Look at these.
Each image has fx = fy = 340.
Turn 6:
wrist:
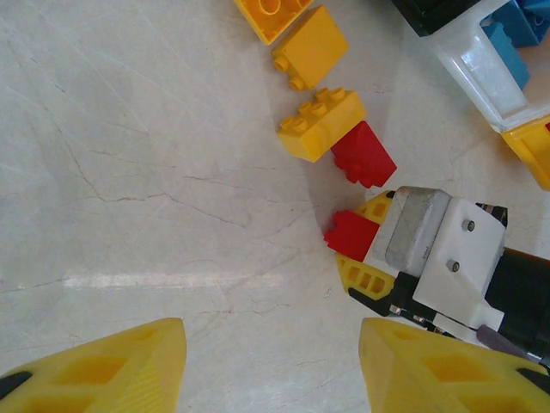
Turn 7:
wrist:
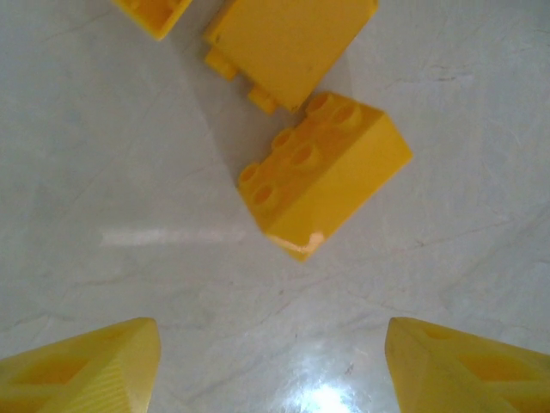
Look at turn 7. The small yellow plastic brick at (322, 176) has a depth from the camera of 93 millimeters.
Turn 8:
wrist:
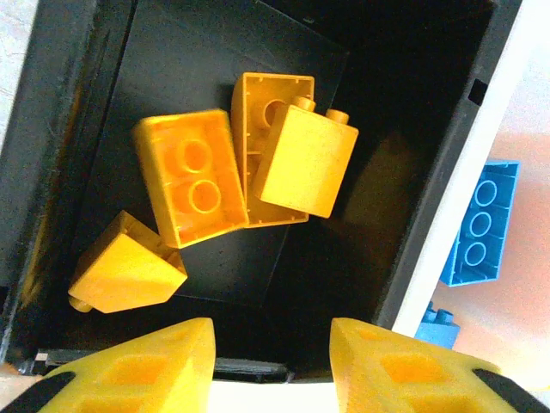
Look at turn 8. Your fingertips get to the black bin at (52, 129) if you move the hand 45 millimeters to the left, 57 millimeters up and 0 millimeters forward.
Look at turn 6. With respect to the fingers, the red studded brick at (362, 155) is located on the right.
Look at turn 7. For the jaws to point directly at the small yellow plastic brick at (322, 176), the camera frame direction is up.
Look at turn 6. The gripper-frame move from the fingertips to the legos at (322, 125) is 31 millimeters to the right, 28 millimeters up and 137 millimeters forward.
